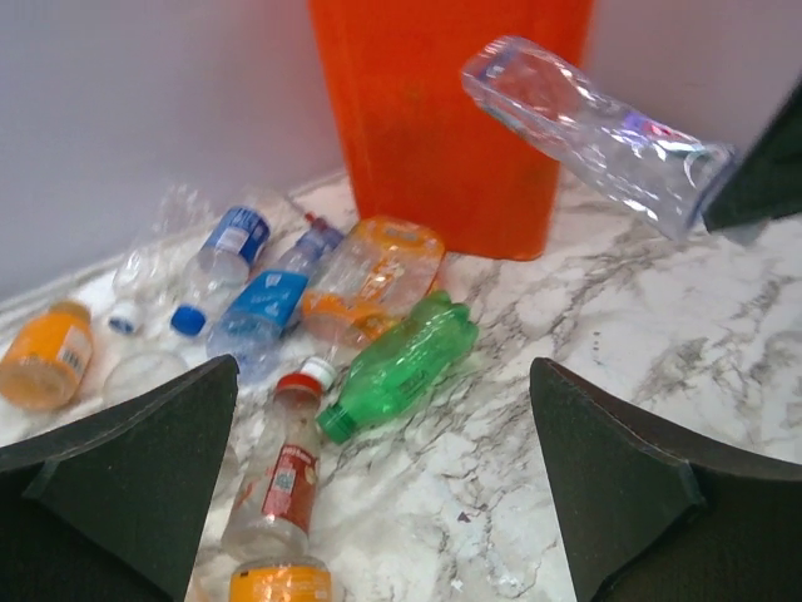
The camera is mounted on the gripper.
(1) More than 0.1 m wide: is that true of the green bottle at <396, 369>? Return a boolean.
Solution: false
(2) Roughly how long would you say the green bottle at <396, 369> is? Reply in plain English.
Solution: Roughly 0.159 m at its longest.
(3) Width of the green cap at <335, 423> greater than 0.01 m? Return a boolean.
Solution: true
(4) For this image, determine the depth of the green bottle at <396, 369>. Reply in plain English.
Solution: Around 0.404 m.
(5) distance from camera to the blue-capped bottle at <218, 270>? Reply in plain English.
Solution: That's 0.534 m.
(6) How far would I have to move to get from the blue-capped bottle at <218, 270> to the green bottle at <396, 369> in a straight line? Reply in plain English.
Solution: Looks like 0.253 m.
